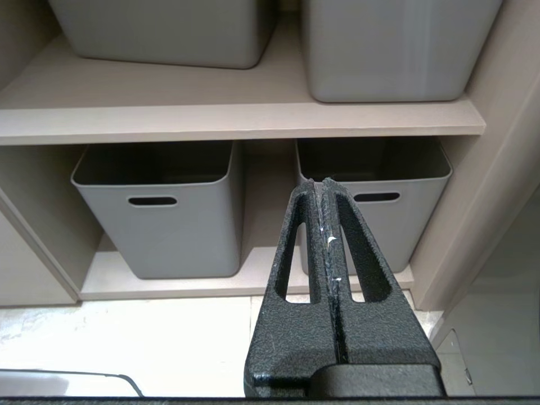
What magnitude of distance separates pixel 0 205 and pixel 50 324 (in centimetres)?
32.8

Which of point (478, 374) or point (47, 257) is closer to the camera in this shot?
point (478, 374)

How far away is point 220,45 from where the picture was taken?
0.583 metres

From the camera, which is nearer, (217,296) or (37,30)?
(37,30)

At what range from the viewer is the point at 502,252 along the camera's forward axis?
0.487 meters

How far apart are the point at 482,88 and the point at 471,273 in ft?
0.989

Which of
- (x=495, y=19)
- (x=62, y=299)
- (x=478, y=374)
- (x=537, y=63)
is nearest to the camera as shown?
(x=537, y=63)

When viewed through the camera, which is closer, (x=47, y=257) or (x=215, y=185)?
(x=215, y=185)

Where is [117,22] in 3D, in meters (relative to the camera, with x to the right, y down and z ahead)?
(-0.239, -0.283, 0.578)

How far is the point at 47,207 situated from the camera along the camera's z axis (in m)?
0.673

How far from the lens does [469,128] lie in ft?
1.643

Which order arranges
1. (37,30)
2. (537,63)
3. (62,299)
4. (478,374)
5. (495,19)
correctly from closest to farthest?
(537,63) → (495,19) → (478,374) → (37,30) → (62,299)

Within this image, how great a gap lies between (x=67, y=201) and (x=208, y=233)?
30.0 cm

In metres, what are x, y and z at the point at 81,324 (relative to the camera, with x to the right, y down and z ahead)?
(-0.397, 0.257, 0.776)

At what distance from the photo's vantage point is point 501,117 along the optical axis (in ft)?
1.513

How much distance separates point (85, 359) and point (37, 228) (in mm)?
281

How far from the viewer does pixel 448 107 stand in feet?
1.722

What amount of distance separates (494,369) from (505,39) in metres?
0.440

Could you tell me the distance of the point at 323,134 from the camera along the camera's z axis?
507 millimetres

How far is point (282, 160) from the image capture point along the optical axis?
104.5 cm

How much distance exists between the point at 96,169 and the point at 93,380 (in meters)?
0.351

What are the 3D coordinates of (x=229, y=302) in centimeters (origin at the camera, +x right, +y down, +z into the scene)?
(-9.0, 22.1, 80.6)

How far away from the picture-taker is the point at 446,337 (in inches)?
24.88
